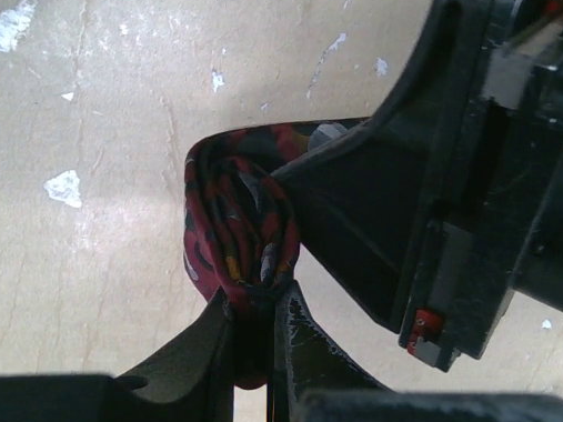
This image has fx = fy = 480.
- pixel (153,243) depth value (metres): 0.228
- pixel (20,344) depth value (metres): 0.243
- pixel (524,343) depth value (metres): 0.256
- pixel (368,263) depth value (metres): 0.154
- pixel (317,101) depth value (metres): 0.209
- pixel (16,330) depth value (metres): 0.241
